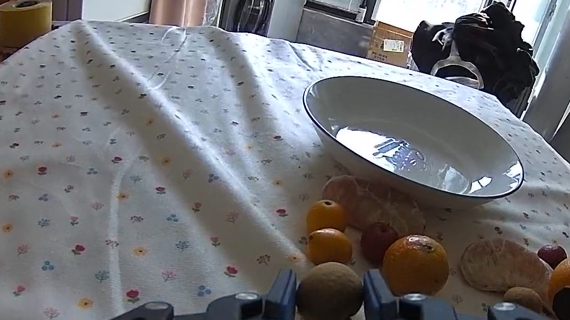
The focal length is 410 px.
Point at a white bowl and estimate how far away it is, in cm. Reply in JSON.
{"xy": [405, 138], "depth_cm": 40.9}
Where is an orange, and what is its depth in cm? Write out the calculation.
Location: (414, 262)
Edges: (381, 266), (448, 264)
Apparent span = √((448 - 381)² + (266 - 264)²) = 67 px
Physical span ≈ 3.9 cm
Distance = focal length · physical span / apparent span = 410 · 3.9 / 67 = 23.9 cm
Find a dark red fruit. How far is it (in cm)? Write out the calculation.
Location: (378, 237)
Edges: (364, 257), (388, 224)
Apparent span = √((388 - 364)² + (257 - 224)²) = 41 px
Physical span ≈ 2.6 cm
Distance = focal length · physical span / apparent span = 410 · 2.6 / 41 = 26.0 cm
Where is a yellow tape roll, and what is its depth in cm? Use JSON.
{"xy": [24, 20], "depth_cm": 38.7}
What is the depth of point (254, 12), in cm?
192.6
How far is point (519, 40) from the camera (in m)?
1.255
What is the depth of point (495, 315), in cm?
8.9
